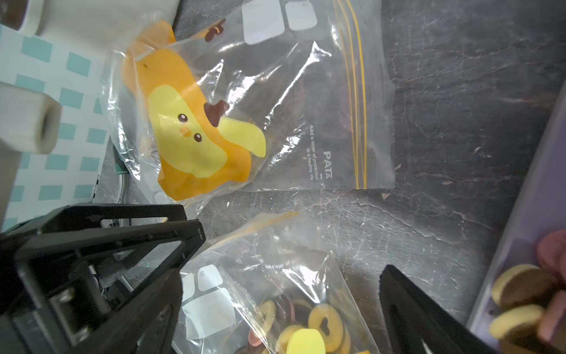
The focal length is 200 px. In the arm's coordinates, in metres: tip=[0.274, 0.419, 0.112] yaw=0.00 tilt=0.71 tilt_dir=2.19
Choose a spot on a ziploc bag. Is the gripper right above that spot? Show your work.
Ziploc bag: at (260, 102)
Going straight down, the gripper lands at: (327, 240)
Gap right in the picture ≈ -0.039 m
Gap up in the picture ≈ 0.109 m
Picture right, in the arm's axes = (cos(yaw), sin(yaw)) = (cos(0.00), sin(0.00)) = (1.000, 0.000)
Picture up, in the arm's axes = (-sin(yaw), cos(yaw)) = (0.000, 1.000)
Move = gap right · picture right + gap up · picture up = -0.039 · (1.000, 0.000) + 0.109 · (0.000, 1.000) = (-0.039, 0.109) m
Target = tip + move = (0.274, 0.419) + (-0.039, 0.109) = (0.235, 0.528) m
Length of the move = √((-0.039)² + 0.109²) = 0.116 m
Lined up (within 0.02 m)? 0.116 ≥ 0.02, so no
